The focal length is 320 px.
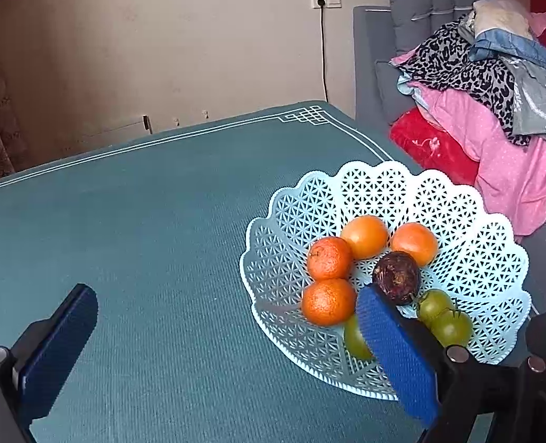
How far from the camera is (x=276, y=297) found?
8.88 inches

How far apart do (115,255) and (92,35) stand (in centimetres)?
122.6

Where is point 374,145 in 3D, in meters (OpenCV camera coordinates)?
(0.145, -0.104, 0.433)

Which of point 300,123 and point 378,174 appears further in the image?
point 300,123

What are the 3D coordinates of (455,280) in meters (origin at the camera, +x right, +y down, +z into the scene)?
(0.155, 0.051, 0.238)

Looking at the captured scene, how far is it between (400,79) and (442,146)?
40.2 cm

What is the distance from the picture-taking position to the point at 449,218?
263 mm

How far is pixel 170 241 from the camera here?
31.3cm

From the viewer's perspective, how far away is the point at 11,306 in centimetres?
23.2

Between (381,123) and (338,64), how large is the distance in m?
0.390

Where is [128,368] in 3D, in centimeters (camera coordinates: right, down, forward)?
(-10.3, 11.2, 20.6)

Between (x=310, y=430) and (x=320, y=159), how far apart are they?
1.068 feet

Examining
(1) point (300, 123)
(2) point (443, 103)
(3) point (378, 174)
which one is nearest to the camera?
(3) point (378, 174)

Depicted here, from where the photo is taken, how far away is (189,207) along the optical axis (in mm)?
355

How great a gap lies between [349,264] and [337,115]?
36.3cm

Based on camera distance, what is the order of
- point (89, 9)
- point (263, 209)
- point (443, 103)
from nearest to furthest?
point (263, 209) < point (89, 9) < point (443, 103)

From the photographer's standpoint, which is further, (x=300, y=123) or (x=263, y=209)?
(x=300, y=123)

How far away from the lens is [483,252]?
23.0cm

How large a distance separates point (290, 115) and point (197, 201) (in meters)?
0.271

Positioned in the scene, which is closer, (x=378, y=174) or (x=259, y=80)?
(x=378, y=174)

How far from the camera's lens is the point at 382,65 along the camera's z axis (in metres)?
1.448

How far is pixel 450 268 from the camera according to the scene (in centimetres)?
24.8

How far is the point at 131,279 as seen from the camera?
274 mm
